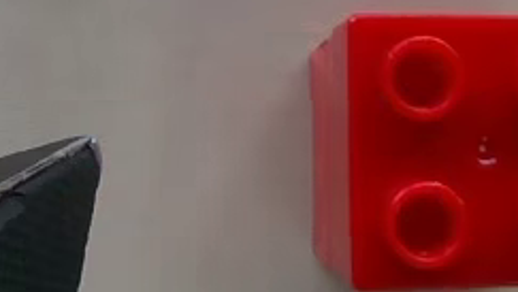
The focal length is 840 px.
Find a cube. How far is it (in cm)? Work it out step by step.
Pixel: (465, 148)
Edges: (461, 16), (465, 289)
Apparent size = √((465 − 461)² + (289 − 16)²) = 273 px
Real size ≈ 3.3 cm
Distance from the camera = focal length × real size / apparent size = 840 × 3.3 / 273 = 10.2 cm
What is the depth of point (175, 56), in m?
0.13
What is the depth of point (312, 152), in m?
0.13
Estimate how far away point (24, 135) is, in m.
0.13
